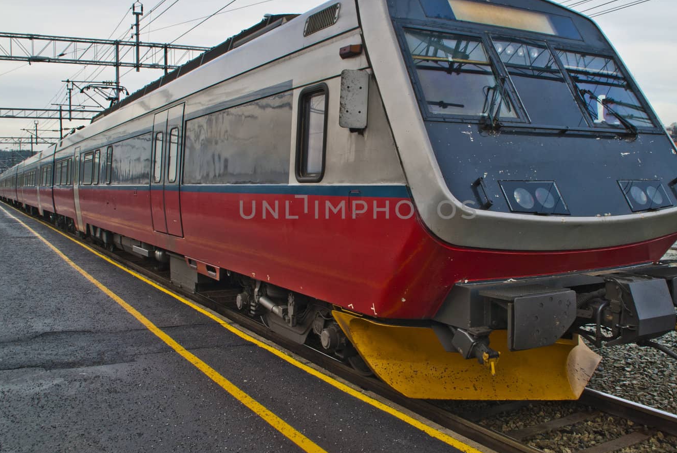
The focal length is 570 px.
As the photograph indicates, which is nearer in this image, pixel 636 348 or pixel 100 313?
pixel 636 348

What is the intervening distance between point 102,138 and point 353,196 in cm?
1060

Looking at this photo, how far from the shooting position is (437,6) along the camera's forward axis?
4.15 m

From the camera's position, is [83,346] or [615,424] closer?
[615,424]

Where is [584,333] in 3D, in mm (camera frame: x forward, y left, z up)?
(4151, -1790, -775)

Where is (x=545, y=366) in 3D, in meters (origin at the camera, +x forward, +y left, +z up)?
(4.43, -1.60, -1.09)

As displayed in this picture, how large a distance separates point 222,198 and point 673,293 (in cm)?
435

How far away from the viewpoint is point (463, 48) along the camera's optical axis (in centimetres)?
407

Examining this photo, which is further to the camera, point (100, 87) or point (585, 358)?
point (100, 87)

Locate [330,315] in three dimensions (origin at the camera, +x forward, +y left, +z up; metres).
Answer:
(4.96, 0.07, -0.76)

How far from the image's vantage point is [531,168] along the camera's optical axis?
3787 millimetres

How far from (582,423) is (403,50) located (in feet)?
9.70

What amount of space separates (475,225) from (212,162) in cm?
398

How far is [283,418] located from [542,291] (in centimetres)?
208

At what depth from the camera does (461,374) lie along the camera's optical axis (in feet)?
14.2

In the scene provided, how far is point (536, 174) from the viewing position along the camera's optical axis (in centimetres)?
379

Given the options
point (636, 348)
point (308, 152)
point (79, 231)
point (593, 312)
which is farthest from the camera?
point (79, 231)

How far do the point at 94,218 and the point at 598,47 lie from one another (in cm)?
1231

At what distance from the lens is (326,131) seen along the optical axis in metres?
4.39

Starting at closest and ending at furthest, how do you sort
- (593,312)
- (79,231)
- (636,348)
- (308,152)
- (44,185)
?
(593,312), (308,152), (636,348), (79,231), (44,185)

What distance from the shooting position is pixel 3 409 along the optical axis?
4505mm

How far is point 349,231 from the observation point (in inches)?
161

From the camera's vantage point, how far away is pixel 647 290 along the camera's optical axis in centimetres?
363
